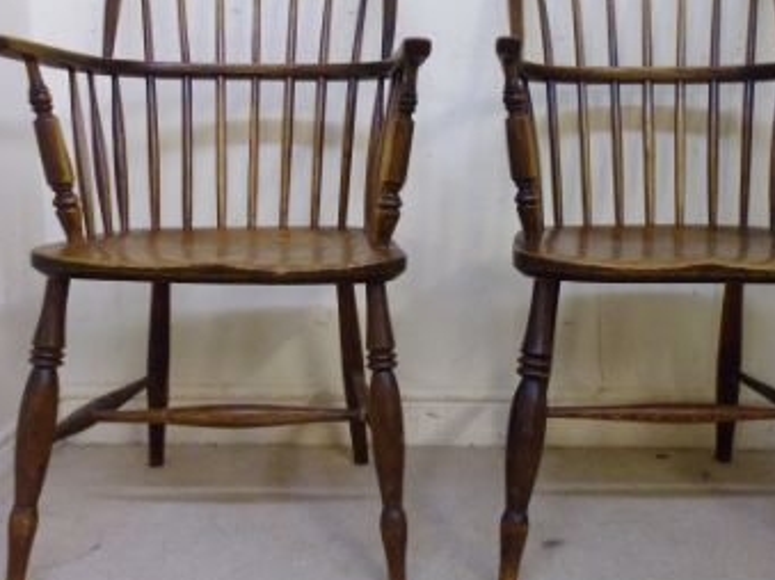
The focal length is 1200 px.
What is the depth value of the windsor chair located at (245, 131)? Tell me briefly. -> 6.8 ft or so.
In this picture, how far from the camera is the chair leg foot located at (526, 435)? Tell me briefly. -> Its depth is about 5.1 ft.
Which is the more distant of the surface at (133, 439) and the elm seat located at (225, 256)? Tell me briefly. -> I think the surface at (133, 439).
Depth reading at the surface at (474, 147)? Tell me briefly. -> I'd estimate 6.8 ft.
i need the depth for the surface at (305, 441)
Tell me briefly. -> 7.1 ft or so.
